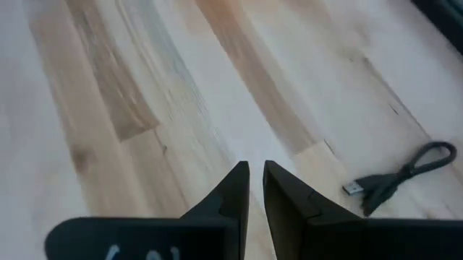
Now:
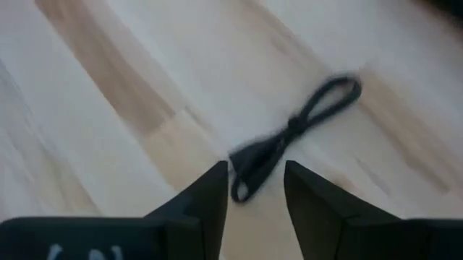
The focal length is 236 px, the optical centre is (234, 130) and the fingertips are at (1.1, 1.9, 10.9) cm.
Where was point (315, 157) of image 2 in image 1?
[413, 195]
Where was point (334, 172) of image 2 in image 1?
[424, 207]
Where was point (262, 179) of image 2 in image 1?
[380, 203]
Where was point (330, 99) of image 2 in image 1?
[431, 157]
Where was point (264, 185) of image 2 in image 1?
[377, 208]
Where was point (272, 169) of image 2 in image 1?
[387, 198]
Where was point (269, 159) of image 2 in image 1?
[388, 190]
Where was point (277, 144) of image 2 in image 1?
[394, 181]
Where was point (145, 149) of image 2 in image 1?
[294, 162]
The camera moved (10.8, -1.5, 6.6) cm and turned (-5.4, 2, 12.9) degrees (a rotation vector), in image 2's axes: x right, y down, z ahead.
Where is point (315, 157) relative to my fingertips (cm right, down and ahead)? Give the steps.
Match in image 1: (413, 195)
Lens distortion: small
Without the rotation = (413, 195) rotated by (5.4, -2, -12.9) degrees = (405, 132)
Disparity in x = 405 - 315 = 90 px
Pixels from centre = 405 - 234 = 171 px
Depth = (focal length * move right - pixels from centre * move ahead) / disparity = (236 * 10.8 - 171 * 6.6) / 90 = (2548.8 - 1128.6) / 90 = 1420.2 / 90 = 15.8 cm
Right of the camera = (x - centre x) * depth / focal length = (315 - 234) * 15.8 / 236 = 5.4 cm
Down from the camera = (y - centre y) * depth / focal length = (157 - 130) * 15.8 / 236 = 1.8 cm
From the fingertips = (right, down, depth) - fingertips = (5.4, 1.8, 15.8) - (1.1, 1.9, 10.9) = (4.3, -0.1, 4.9) cm
Is that point where the fingertips would close? no
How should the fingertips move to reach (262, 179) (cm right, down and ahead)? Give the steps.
Match in image 1: (380, 203)
Lens distortion: small
Without the rotation = (380, 203) rotated by (5.4, -2, -12.9) degrees = (376, 146)
Disparity in x = 376 - 262 = 114 px
Pixels from centre = 376 - 234 = 142 px
Depth = (focal length * move right - pixels from centre * move ahead) / disparity = (236 * 10.8 - 142 * 6.6) / 114 = (2548.8 - 937.2) / 114 = 1611.6 / 114 = 14.1 cm
Right of the camera = (x - centre x) * depth / focal length = (262 - 234) * 14.1 / 236 = 1.7 cm
Down from the camera = (y - centre y) * depth / focal length = (179 - 130) * 14.1 / 236 = 2.9 cm
From the fingertips = (right, down, depth) - fingertips = (1.7, 2.9, 14.1) - (1.1, 1.9, 10.9) = (0.6, 1.0, 3.2) cm
Is that point where the fingertips would close? no
